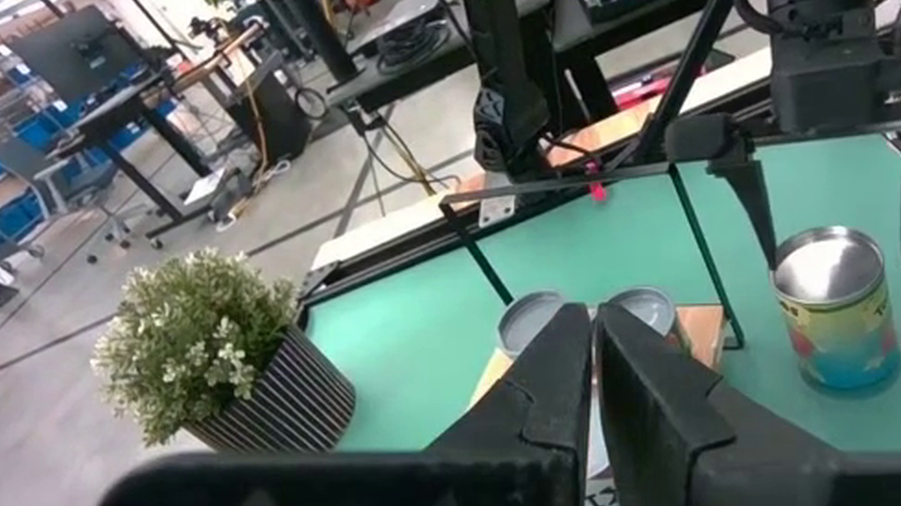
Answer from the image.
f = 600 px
- length estimate for the can at 830,282: 0.109 meters
- depth at the potted plant at 210,367: 0.499 meters
- the can at 830,282 depth value: 0.361 meters
